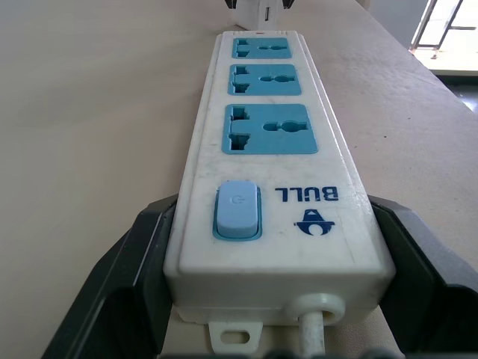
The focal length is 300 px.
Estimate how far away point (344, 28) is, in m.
0.306
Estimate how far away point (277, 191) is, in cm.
8.8
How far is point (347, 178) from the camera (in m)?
0.091
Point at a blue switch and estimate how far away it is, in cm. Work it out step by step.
Location: (237, 212)
Endpoints: (215, 209), (260, 209)
Span in the image = 260 − 215 = 45 px
Physical span ≈ 1.2 cm
Distance = focal length × physical span / span in the image = 300 × 1.2 / 45 = 8.0 cm
